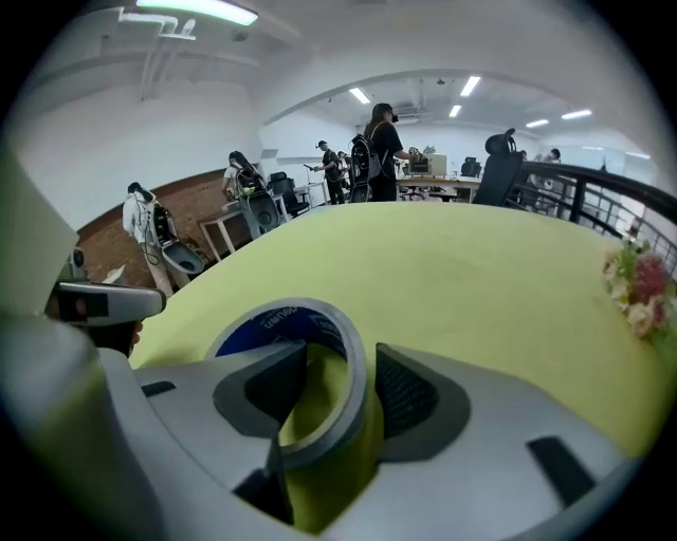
straight-line distance the point at column 460, row 339 to the tape near column 357, row 353 - 0.09 m
farther of the point at column 328, row 132 and the tape near column 357, row 353 - the point at column 328, row 132
foreground pick, the point at column 332, row 174 vs the point at column 207, row 246 - the point at column 207, row 246
depth at the point at column 460, row 339 - 0.10 m
the point at column 318, row 155 depth - 3.84 m
3D dist the point at column 204, row 338 to the point at column 332, row 174 - 4.21 m
